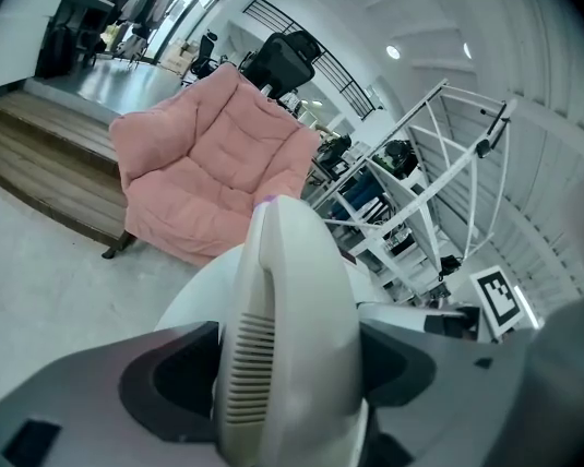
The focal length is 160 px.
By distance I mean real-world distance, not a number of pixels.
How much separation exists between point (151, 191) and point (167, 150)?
0.179 meters

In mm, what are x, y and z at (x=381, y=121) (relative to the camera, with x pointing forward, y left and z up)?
(4876, -3228, 3985)

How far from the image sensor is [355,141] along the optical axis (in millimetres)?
5249

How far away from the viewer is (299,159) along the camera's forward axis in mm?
749

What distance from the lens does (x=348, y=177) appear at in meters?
1.229

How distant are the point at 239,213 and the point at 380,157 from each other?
1745 millimetres

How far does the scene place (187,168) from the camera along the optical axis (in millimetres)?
539

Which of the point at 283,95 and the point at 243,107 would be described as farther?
the point at 283,95

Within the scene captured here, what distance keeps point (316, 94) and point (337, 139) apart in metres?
3.705

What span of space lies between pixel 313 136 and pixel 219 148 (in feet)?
1.584

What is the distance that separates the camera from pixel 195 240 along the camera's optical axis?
43.1cm

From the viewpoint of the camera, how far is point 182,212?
0.423 meters

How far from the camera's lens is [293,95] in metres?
3.685

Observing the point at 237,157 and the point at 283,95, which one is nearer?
the point at 237,157

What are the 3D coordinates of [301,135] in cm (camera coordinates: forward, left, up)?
(79.7, -5.7, 51.6)

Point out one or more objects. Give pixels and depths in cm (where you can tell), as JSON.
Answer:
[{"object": "handset", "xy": [285, 339]}, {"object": "pink armchair", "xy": [210, 167], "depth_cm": 64.6}]

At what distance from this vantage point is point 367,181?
2180 mm

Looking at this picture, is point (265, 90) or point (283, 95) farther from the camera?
point (283, 95)
